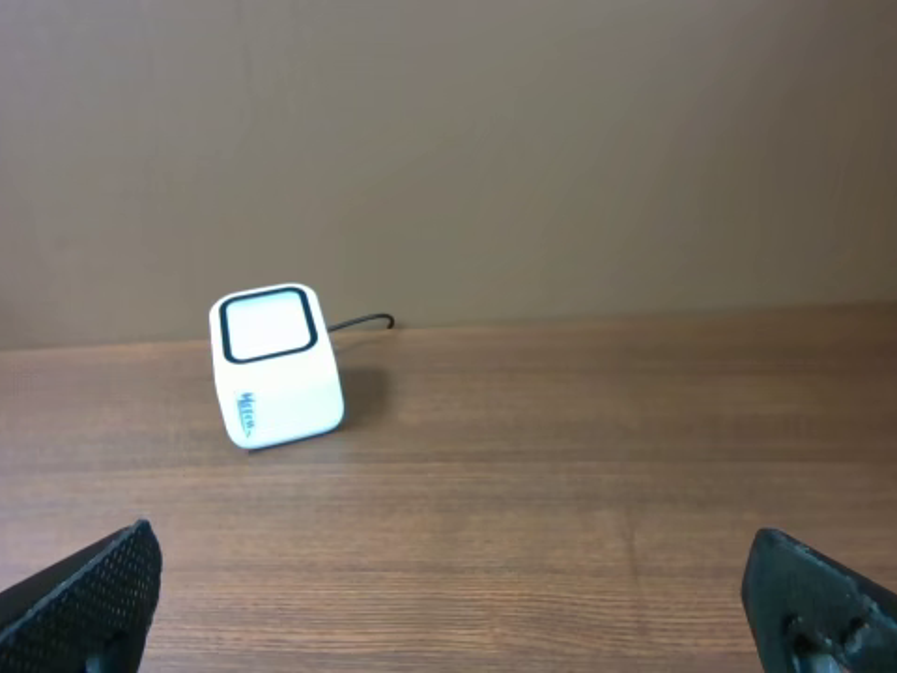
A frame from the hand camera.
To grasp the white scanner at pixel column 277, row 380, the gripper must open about 0.087 metres.
